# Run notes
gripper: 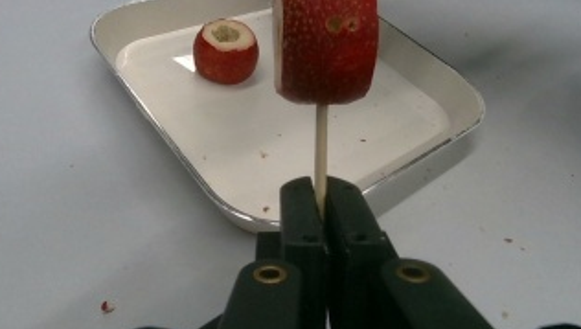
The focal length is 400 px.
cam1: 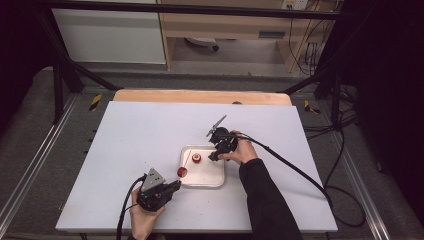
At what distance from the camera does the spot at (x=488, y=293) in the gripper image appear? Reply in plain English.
It's roughly 149 millimetres from the lens.
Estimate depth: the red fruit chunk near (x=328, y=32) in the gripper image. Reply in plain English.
Estimated at 74 millimetres.
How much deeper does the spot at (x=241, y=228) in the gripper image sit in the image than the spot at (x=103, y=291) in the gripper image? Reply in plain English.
25 millimetres farther.
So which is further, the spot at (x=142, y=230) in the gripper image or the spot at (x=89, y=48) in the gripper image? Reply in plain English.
The spot at (x=89, y=48) in the gripper image, it's more distant.
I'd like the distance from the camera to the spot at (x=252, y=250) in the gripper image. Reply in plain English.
Roughly 141 millimetres.
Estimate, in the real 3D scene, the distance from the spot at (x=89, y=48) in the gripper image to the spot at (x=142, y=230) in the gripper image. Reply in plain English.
Around 114 millimetres, point to point.
